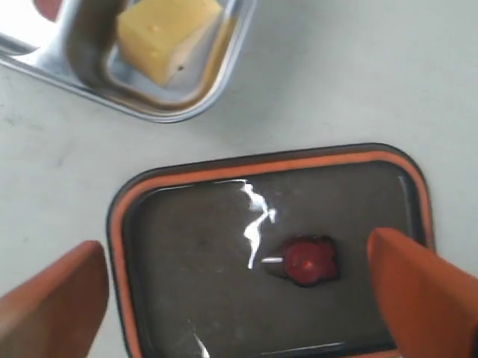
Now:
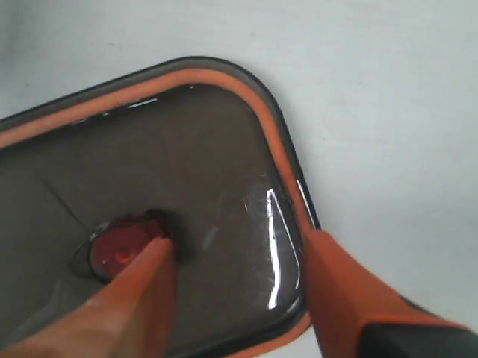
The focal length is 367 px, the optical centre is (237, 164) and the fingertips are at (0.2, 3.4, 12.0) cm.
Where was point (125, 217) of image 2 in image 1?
[307, 238]
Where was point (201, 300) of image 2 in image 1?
[340, 309]
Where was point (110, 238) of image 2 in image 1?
[300, 248]
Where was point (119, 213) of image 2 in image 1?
[302, 234]
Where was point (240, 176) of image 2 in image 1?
[390, 226]
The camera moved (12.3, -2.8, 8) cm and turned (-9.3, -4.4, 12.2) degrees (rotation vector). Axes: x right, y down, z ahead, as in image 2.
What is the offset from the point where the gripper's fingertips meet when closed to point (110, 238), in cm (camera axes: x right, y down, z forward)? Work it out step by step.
In image 1: (300, 248)
Lens distortion: small
With the camera's turn undone = (300, 248) rotated by (9.3, 4.4, -12.2) degrees = (338, 170)
Shift in x = 338 − 110 = 228 px
Pixels from centre = 338 − 237 = 101 px
Depth = (focal length × move right − pixels from centre × move ahead) ÷ shift = (367 × 12.3 − 101 × 8) ÷ 228 = (4514.1 − 808) ÷ 228 = 3706.1 ÷ 228 = 16.3 cm
Right of the camera = (x − centre x) × depth ÷ focal length = (110 − 237) × 16.3 ÷ 367 = -5.6 cm
Down from the camera = (y − centre y) × depth ÷ focal length = (238 − 164) × 16.3 ÷ 367 = 3.3 cm
From the fingertips = (right, down, depth) − fingertips = (-5.6, 3.3, 16.3) − (0.2, 3.4, 12.0) = (-5.8, -0.1, 4.3) cm
Between the fingers? no
